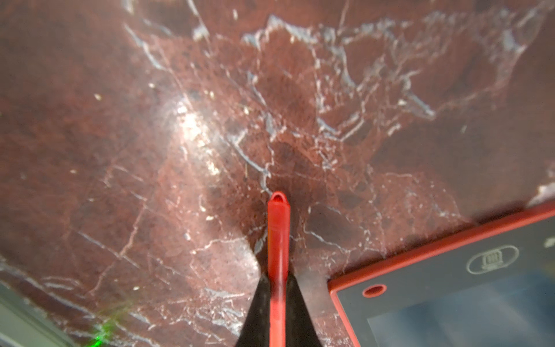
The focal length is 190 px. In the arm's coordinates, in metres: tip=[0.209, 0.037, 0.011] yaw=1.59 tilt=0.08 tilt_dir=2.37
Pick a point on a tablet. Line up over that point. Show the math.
Tablet: at (467, 291)
Where the gripper would land: (276, 282)
Gap right in the image ≈ 0.093 m
Gap up in the image ≈ -0.004 m
Image right, in the arm's axes = (cos(yaw), sin(yaw)) = (cos(1.59), sin(1.59)) = (-0.019, 1.000)
Image up, in the arm's axes = (-sin(yaw), cos(yaw)) = (-1.000, -0.019)
Move = gap right × image right + gap up × image up = 0.093 × (-0.019, 1.000) + (-0.004) × (-1.000, -0.019) = (0.002, 0.093) m
Target = tip + move = (0.209, 0.037) + (0.002, 0.093) = (0.211, 0.130) m
Length of the move = √(0.002² + 0.093²) = 0.093 m
Lined up before the move (within 0.02 m)? 0.093 ≥ 0.02, so no
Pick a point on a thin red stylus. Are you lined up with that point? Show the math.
Thin red stylus: at (278, 205)
Where the gripper would land: (276, 282)
Gap right in the image ≈ 0.001 m
Gap up in the image ≈ 0.043 m
Image right, in the arm's axes = (cos(yaw), sin(yaw)) = (cos(1.59), sin(1.59)) = (-0.019, 1.000)
Image up, in the arm's axes = (-sin(yaw), cos(yaw)) = (-1.000, -0.019)
Move = gap right × image right + gap up × image up = 0.001 × (-0.019, 1.000) + 0.043 × (-1.000, -0.019) = (-0.043, 0.000) m
Target = tip + move = (0.209, 0.037) + (-0.043, 0.000) = (0.166, 0.037) m
Length of the move = √((-0.043)² + 0.000²) = 0.043 m
Lined up (within 0.02 m)? 0.043 ≥ 0.02, so no
